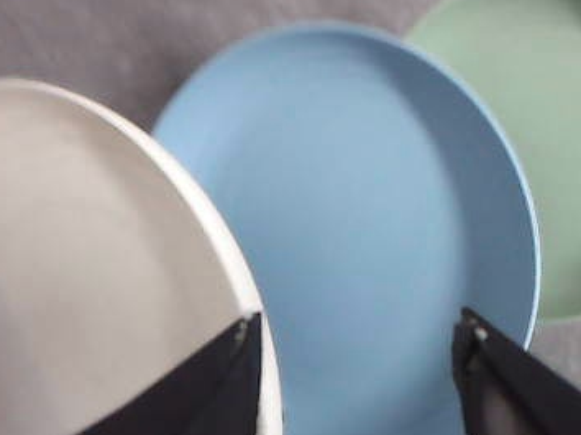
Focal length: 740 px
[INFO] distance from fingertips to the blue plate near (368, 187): 22 centimetres
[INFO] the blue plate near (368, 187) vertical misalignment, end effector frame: down by 5 centimetres
